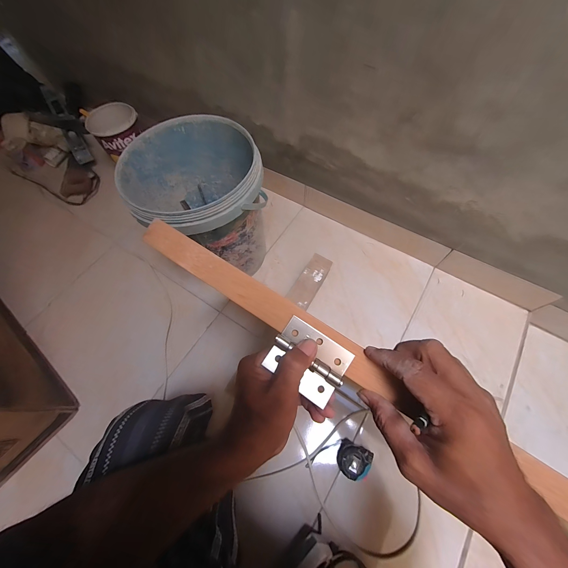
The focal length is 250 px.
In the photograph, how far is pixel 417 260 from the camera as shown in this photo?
831 mm

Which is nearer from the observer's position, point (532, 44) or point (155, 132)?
point (532, 44)

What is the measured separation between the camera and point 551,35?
35.2 cm

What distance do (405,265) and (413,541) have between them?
0.689 m

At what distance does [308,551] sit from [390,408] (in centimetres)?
49.1

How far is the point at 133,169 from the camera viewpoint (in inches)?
22.91

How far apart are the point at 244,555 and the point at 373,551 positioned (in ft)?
0.928

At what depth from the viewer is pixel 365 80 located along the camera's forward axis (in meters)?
0.509

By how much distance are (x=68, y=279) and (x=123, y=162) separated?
582 millimetres

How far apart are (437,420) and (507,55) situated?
1.808 ft

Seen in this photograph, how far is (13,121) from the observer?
1.110 metres

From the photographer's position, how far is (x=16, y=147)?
40.47 inches

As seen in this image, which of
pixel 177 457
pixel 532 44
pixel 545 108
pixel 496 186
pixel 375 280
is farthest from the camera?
pixel 375 280

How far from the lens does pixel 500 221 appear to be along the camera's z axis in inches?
23.28

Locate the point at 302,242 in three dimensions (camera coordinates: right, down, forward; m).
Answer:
(0.065, -0.146, 0.870)

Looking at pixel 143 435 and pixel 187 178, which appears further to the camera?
pixel 187 178

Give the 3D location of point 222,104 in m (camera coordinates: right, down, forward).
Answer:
(-0.200, -0.581, 0.804)

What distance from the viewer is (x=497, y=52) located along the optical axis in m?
0.392

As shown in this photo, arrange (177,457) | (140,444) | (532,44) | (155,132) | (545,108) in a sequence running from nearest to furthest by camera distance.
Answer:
1. (177,457)
2. (140,444)
3. (532,44)
4. (545,108)
5. (155,132)

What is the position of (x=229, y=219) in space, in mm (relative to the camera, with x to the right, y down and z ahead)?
(-115, -136, 524)

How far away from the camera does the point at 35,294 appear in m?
0.886

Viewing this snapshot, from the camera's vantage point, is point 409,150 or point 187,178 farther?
point 187,178

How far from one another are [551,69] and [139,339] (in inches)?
41.26
